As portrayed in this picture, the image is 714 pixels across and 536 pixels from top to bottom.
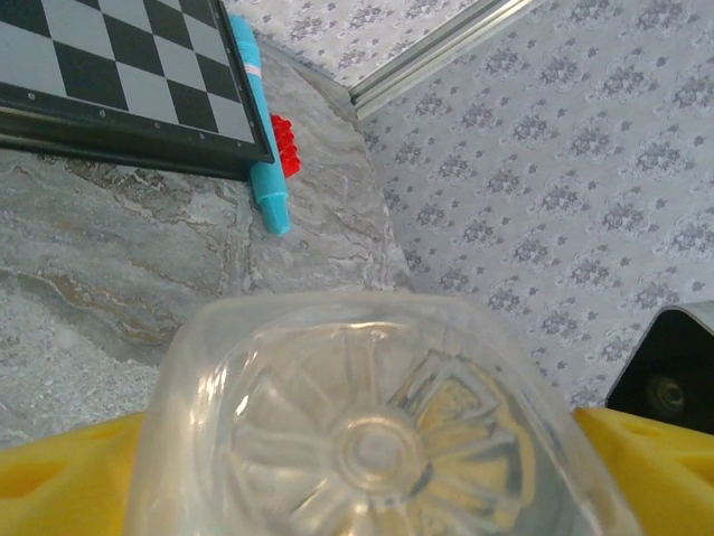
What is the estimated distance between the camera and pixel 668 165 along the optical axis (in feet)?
1.832

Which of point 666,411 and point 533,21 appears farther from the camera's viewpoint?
point 533,21

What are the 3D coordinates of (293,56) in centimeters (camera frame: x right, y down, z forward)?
(-9.3, -31.1, 64.4)

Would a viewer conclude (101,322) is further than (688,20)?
No

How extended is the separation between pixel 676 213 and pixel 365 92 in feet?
1.673

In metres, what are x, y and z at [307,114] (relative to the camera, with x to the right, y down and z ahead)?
(-0.066, -0.203, 0.583)

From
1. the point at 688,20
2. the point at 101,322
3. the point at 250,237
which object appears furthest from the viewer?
the point at 688,20

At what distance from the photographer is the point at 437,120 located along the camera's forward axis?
730 mm

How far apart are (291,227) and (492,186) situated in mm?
362

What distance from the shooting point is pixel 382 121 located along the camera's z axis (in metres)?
0.785

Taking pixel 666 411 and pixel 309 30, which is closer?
pixel 666 411

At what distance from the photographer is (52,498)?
61 mm

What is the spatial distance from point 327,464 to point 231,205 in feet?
1.104

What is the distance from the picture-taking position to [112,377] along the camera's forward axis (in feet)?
0.892

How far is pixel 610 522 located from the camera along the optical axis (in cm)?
7.9

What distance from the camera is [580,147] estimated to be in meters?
0.614

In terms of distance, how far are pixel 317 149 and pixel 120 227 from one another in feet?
1.027

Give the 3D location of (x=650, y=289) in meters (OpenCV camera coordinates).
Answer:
(0.390, 0.028, 0.572)

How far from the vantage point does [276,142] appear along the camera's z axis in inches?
18.34

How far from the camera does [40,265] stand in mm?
262

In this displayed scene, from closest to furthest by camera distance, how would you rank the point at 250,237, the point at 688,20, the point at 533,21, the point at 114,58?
1. the point at 114,58
2. the point at 250,237
3. the point at 688,20
4. the point at 533,21

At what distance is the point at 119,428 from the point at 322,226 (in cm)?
44.7

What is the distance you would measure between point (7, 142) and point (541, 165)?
619 mm
